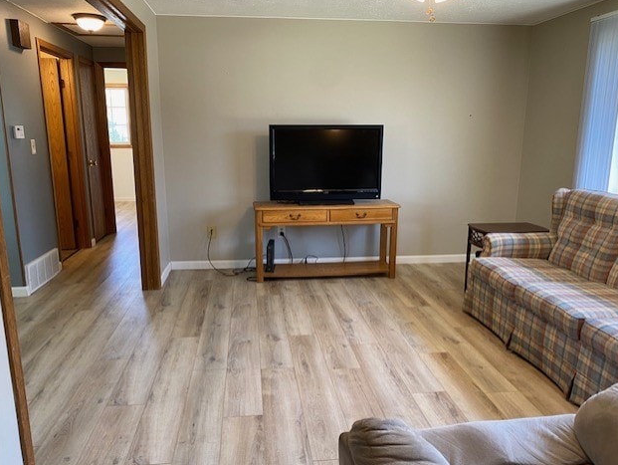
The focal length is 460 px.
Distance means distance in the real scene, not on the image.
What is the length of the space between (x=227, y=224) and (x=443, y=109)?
236cm

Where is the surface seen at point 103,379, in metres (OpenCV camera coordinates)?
(-1.12, 0.80, 2.49)

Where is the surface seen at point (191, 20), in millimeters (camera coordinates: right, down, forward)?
(-1028, -1855, 4019)

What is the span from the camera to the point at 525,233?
3.41 metres

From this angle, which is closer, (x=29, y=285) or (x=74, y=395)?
(x=74, y=395)

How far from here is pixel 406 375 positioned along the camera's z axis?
2.56 m

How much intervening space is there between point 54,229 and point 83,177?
3.19 ft

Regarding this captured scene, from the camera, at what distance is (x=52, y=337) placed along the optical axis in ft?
9.85

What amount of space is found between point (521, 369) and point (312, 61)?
306 cm

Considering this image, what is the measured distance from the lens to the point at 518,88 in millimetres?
4466

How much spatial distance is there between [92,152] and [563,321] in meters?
5.23

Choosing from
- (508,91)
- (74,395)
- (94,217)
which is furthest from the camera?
(94,217)

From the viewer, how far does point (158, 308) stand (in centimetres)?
352

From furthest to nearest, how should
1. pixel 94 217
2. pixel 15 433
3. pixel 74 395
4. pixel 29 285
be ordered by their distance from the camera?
1. pixel 94 217
2. pixel 29 285
3. pixel 74 395
4. pixel 15 433

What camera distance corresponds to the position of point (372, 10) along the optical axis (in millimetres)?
3845

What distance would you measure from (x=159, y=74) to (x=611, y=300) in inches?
150

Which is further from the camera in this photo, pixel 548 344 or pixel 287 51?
pixel 287 51

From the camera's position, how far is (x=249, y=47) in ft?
13.5

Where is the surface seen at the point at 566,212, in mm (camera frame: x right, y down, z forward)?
(1824, -141, 3247)

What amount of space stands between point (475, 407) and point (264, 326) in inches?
59.1

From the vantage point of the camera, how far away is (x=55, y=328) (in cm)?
315

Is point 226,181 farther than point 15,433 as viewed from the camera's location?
Yes

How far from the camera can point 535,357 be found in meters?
2.63
